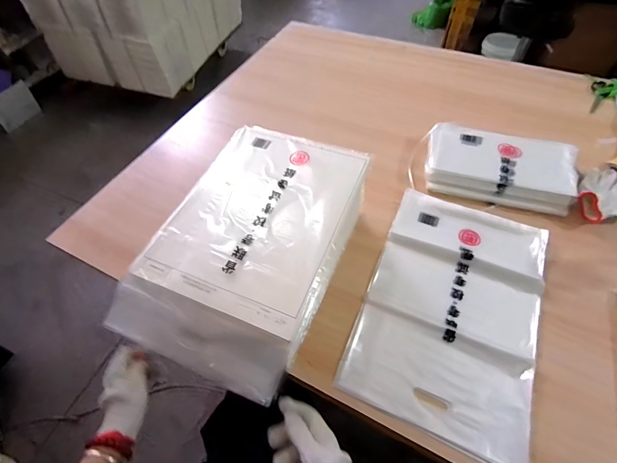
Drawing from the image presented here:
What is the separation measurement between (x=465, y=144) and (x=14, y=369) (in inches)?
74.35

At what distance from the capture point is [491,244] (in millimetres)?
744

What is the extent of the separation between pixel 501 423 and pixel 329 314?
0.984ft

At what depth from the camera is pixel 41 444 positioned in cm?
116.5

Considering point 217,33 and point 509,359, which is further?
point 217,33

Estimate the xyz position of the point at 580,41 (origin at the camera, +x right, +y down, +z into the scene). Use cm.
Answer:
(151.2, -106.5, 211.5)

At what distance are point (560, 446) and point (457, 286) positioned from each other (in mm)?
271

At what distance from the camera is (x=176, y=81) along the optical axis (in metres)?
2.24

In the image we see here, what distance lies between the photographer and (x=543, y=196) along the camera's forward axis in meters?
0.79

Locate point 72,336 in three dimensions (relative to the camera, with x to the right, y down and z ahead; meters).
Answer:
(-1.089, 0.483, 1.496)

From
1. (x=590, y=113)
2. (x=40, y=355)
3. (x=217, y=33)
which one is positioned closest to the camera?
(x=590, y=113)

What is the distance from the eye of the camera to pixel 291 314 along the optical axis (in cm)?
46.5

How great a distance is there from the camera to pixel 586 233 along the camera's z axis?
30.03 inches

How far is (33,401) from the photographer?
1.37 meters

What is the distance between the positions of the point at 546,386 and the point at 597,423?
7.1cm

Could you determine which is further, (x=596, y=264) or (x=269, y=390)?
(x=596, y=264)

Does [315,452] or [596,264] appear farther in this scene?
[596,264]

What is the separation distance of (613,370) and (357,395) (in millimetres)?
409

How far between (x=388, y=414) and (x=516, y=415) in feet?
0.61

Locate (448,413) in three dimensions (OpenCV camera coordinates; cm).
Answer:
(21.2, 28.1, 55.2)

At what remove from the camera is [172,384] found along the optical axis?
128.1 centimetres

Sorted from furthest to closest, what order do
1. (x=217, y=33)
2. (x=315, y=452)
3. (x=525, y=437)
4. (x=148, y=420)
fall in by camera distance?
1. (x=217, y=33)
2. (x=148, y=420)
3. (x=525, y=437)
4. (x=315, y=452)

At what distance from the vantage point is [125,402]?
45.7 cm
